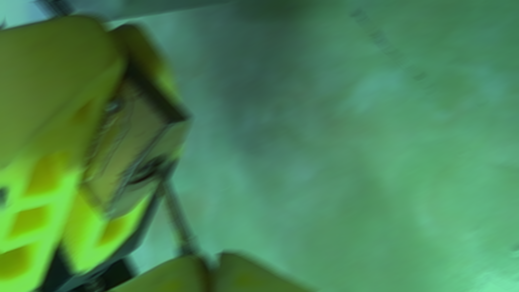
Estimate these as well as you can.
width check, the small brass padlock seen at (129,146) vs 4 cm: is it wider No
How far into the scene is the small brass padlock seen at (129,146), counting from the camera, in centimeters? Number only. 9.7
